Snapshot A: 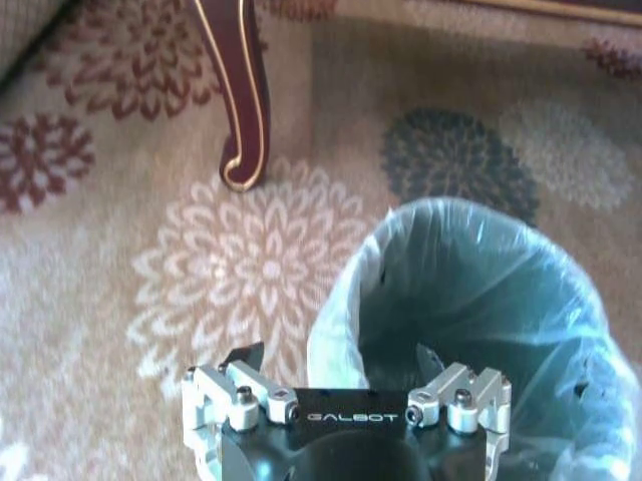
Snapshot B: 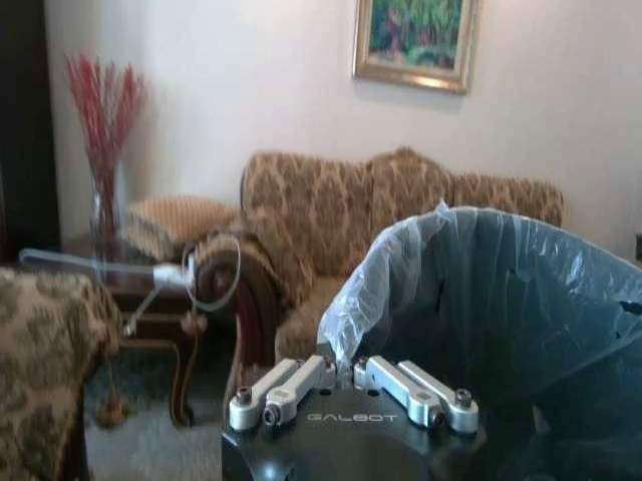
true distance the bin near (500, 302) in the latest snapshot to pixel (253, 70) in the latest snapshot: 2064 millimeters
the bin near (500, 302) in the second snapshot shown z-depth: 266 millimeters
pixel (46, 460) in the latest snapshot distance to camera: 683 millimeters
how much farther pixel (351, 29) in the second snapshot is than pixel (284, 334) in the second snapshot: 774 millimeters
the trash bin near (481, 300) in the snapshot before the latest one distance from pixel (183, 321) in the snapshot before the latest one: 451 millimeters
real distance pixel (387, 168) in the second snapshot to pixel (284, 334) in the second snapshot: 1071 millimeters
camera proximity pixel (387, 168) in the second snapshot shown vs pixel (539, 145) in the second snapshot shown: pixel (387, 168) in the second snapshot shown
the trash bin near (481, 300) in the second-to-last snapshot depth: 384 millimeters
